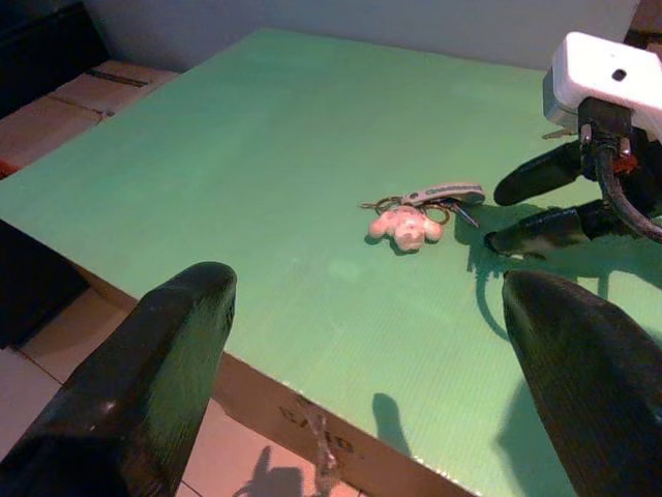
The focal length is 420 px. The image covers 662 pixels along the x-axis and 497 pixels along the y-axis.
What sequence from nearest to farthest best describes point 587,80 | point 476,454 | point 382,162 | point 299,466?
point 587,80 → point 476,454 → point 382,162 → point 299,466

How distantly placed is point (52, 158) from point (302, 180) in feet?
0.884

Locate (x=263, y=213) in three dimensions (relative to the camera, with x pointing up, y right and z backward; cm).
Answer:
(3.4, -6.3, -35.4)

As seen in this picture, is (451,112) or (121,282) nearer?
(121,282)

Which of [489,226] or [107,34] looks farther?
[107,34]

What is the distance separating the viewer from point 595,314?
0.074 metres

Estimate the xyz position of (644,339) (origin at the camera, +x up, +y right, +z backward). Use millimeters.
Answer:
(-14, 49, -68)

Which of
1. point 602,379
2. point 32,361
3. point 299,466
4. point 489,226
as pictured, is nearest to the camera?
point 602,379

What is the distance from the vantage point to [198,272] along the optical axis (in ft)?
0.296

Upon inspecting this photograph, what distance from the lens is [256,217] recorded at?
35.1 centimetres

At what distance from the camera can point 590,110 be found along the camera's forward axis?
0.600ft

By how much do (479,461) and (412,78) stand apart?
413 millimetres

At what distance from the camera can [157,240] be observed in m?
0.342

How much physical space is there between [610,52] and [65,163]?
462mm

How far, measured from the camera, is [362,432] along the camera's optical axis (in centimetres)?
23.8

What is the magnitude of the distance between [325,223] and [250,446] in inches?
23.11

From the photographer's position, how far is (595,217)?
0.230m

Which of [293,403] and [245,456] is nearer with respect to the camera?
[293,403]

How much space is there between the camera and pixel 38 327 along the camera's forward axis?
90.2 centimetres

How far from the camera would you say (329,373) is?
0.258 m

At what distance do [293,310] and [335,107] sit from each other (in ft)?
0.862

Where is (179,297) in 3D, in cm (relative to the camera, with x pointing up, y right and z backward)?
(-0.8, -2.9, -7.6)

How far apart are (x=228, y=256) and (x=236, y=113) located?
0.212m
